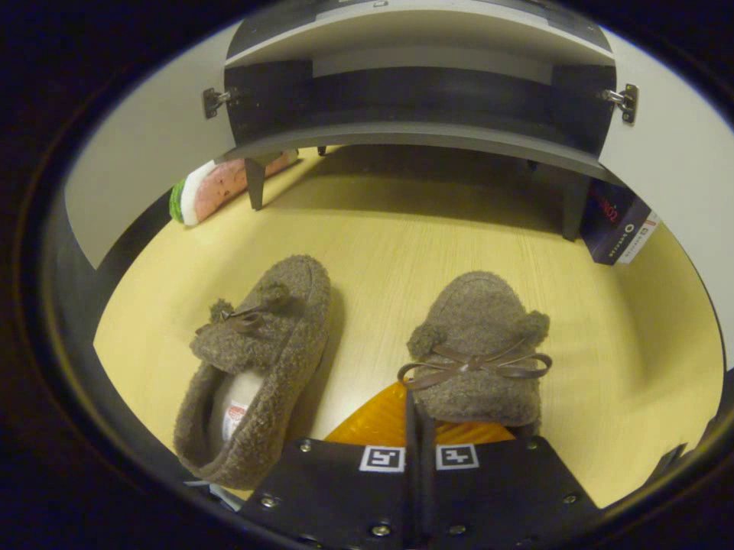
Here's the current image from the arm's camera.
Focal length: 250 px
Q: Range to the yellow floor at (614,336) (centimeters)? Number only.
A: 14.5
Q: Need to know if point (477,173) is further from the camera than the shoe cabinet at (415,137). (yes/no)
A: Yes.
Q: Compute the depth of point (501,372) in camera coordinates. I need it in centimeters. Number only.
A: 10.3
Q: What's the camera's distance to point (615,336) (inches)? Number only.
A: 5.7
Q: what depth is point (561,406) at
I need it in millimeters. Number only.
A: 124
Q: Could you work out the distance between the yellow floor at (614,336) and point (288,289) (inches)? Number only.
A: 12.4
